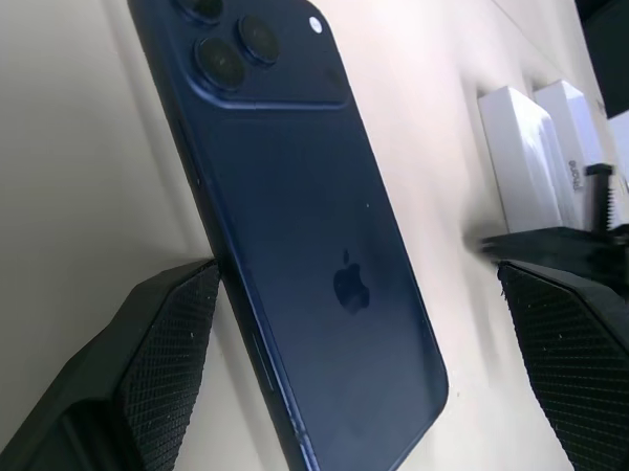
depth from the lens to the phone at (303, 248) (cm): 10.6
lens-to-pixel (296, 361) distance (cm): 9.5
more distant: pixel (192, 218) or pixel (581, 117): pixel (581, 117)
